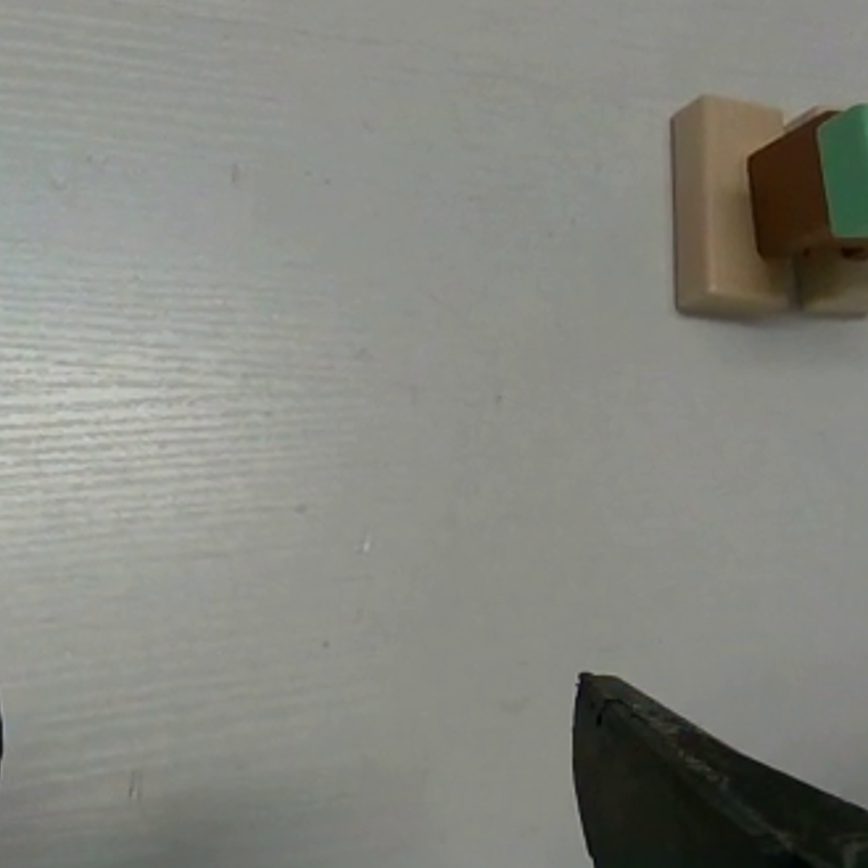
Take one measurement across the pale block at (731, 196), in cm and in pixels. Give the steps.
True span ≈ 6.2 cm
Opposite edges: (728, 98), (735, 314)
Span in pixels = sqrt((735 - 728)^2 + (314 - 98)^2) = 216 px
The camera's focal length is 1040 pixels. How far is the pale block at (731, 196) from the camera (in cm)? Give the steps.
Distance from the camera = focal length * true span / span in pixels = 1040 * 6.2 / 216 = 29.9 cm
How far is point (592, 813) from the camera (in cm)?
13.8
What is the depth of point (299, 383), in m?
0.26
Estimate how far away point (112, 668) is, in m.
0.24
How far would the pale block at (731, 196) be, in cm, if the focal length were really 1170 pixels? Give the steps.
Distance from the camera = focal length * true span / span in pixels = 1170 * 6.2 / 216 = 33.6 cm
